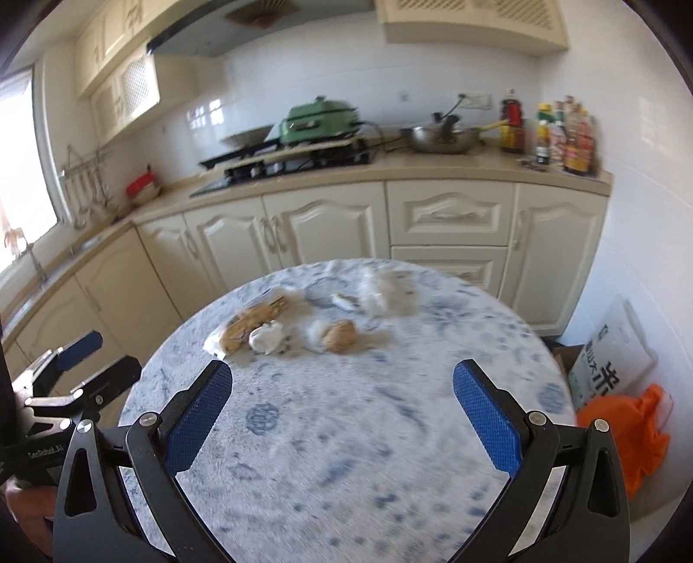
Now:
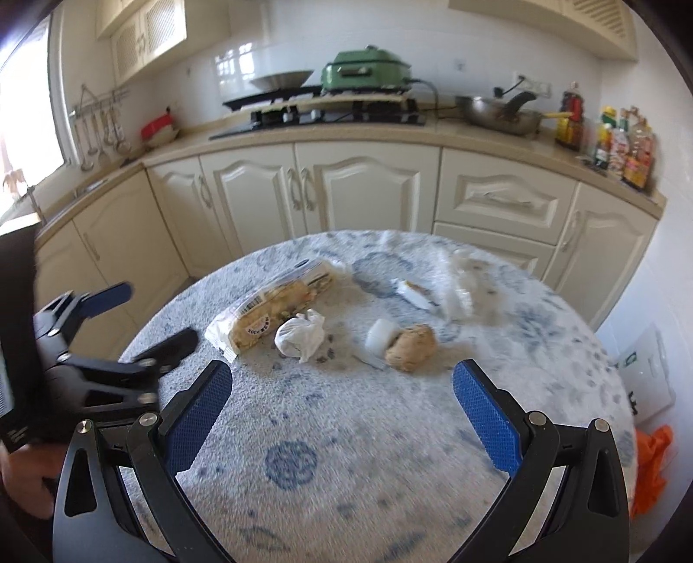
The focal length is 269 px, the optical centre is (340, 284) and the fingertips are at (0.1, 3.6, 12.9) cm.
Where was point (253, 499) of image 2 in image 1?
[237, 445]
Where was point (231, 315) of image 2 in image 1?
[220, 329]
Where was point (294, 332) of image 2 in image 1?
[260, 334]
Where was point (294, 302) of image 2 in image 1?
[263, 318]
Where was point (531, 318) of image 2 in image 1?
[444, 306]
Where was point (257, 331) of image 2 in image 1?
[238, 338]
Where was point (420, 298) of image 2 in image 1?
[347, 303]
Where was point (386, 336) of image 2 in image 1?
[321, 330]
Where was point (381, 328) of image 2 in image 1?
[319, 326]
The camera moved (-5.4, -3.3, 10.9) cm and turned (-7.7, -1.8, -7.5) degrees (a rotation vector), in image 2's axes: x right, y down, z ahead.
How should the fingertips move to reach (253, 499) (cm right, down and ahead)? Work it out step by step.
Match in image 1: (237, 445)
Lens distortion: too large to triangulate
Depth ≈ 13.4 cm
Right of the camera ≈ -6.1 cm
Down from the camera ≈ 15.0 cm
From the fingertips = (right, down, depth) − fingertips = (-6.1, 15.0, 13.4) − (0.1, 3.6, 12.9) = (-6.2, 11.4, 0.5) cm
Between the fingers? no
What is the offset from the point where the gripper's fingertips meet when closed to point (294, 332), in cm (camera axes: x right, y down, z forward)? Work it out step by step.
Match in image 1: (260, 334)
Lens distortion: small
With the camera's turn undone = (260, 334) rotated by (7.7, 1.8, 7.5) degrees = (267, 287)
Shift in y = 287 − 332 = -45 px
Pixels from centre = 287 − 284 = 3 px
Depth = (focal length × move down − pixels from centre × move ahead) ÷ shift = (269 × (-3.3) − 3 × 10.9) ÷ (-45) = (-887.7 − 32.7) ÷ (-45) = -920.4 ÷ (-45) = 20.5 cm
Right of the camera ≈ -3.6 cm
Down from the camera ≈ 3.8 cm
From the fingertips = (right, down, depth) − fingertips = (-3.6, 3.8, 20.5) − (0.1, 3.6, 12.9) = (-3.7, 0.2, 7.6) cm
Between the fingers? no
